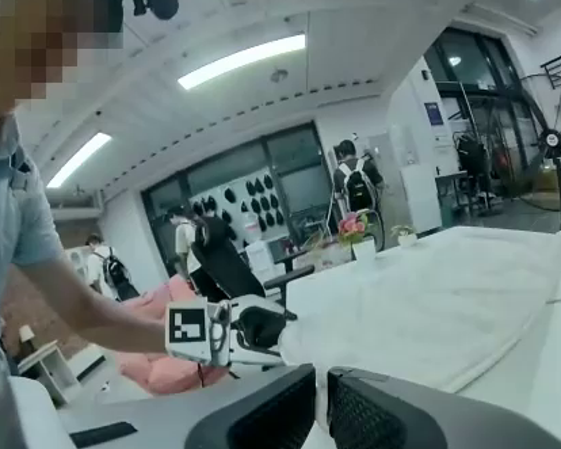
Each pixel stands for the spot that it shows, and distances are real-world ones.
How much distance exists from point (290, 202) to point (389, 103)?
8.028 ft

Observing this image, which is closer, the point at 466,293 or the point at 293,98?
the point at 466,293

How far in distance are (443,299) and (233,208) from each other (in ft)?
12.24

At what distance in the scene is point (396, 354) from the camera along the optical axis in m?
0.18

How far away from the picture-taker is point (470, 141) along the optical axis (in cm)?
269.5

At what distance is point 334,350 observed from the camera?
233mm

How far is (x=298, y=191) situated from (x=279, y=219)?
57.7 cm

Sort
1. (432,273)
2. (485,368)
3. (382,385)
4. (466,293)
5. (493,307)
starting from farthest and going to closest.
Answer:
(432,273), (466,293), (493,307), (485,368), (382,385)

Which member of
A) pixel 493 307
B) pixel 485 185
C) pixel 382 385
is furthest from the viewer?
pixel 485 185

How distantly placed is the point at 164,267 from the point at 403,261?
4.37 m

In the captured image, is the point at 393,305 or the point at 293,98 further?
the point at 293,98

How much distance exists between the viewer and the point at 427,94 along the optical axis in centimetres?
295.6

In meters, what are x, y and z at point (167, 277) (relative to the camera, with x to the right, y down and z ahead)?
(-2.276, 0.958, 3.853)

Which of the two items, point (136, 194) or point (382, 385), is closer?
point (382, 385)

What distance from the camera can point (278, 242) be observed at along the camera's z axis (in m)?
3.65

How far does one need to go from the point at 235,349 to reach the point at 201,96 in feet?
10.17

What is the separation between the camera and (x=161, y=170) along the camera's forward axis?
3580 millimetres

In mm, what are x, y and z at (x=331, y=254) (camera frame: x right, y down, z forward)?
(744, 432, 2933)

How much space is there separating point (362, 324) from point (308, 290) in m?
0.25

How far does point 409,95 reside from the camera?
9.866ft

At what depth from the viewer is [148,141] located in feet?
9.91

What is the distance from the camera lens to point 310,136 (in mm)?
3597

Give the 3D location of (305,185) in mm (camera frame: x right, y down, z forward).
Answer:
(424, -693, 3609)
